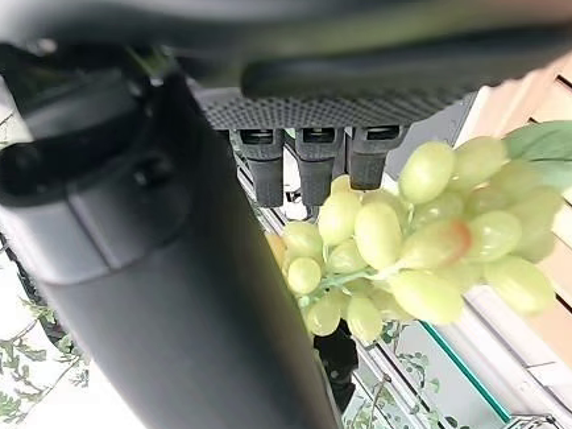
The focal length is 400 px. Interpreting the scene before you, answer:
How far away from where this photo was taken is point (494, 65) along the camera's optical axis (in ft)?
0.217

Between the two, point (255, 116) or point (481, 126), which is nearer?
point (255, 116)

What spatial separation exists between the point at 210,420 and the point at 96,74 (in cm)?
6.1

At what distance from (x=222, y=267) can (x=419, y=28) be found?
4.5cm

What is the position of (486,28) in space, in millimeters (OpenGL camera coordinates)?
(27, 25, -57)

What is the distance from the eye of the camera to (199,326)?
0.215 feet

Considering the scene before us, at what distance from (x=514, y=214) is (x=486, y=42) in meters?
0.141

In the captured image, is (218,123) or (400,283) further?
(400,283)

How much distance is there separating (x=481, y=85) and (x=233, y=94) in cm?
4.5

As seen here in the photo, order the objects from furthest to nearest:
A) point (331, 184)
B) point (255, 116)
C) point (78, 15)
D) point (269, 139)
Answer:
point (331, 184), point (269, 139), point (255, 116), point (78, 15)

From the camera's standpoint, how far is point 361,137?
0.477 feet

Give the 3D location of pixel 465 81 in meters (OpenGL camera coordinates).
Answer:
(0.030, 0.022, -0.071)

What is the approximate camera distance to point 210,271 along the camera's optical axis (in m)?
0.065

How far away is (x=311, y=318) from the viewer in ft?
0.649

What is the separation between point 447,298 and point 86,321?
151 millimetres

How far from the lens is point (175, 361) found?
0.213 ft

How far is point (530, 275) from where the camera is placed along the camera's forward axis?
0.567ft

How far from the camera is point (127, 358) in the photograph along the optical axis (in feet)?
0.209

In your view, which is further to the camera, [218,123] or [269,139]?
[269,139]

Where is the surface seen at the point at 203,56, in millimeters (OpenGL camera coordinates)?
(-13, 24, -62)

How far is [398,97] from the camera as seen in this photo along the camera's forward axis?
7.9 cm

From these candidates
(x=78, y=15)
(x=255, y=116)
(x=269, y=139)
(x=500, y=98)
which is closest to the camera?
(x=78, y=15)

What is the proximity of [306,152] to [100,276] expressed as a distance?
4.14 inches
